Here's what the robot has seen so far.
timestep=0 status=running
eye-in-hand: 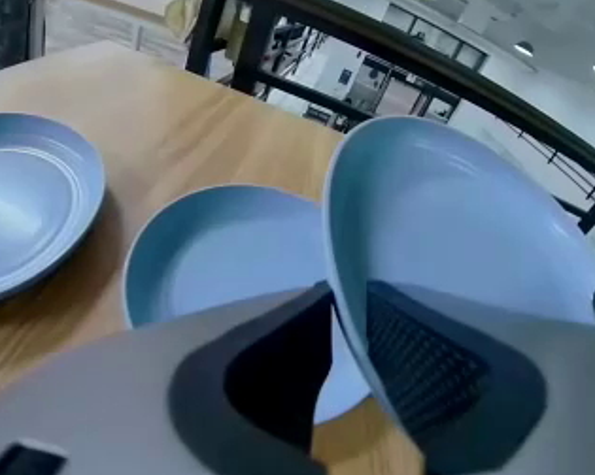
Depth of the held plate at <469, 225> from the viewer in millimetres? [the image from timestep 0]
176 millimeters

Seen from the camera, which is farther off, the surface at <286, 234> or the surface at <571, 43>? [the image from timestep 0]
The surface at <571, 43>

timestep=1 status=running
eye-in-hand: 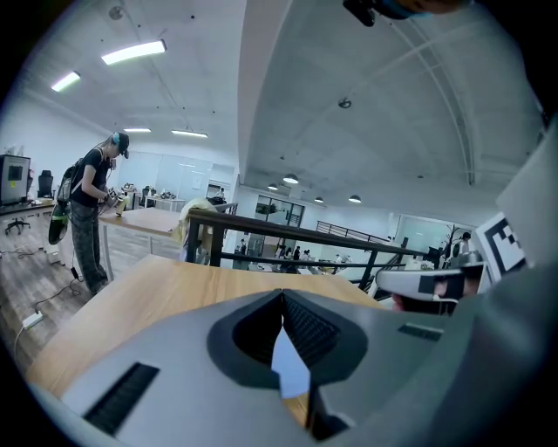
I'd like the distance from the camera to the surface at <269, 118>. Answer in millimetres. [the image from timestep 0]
535 millimeters

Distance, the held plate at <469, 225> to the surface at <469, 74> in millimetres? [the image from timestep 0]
599 millimeters

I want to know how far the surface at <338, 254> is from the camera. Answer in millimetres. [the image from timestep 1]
5747 millimeters

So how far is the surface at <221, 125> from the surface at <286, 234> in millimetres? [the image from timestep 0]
254 millimeters

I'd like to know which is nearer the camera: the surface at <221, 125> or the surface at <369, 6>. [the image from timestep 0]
The surface at <221, 125>

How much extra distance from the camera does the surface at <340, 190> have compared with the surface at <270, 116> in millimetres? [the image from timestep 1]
3331 millimeters

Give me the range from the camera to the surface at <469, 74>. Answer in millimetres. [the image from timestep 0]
529 millimeters

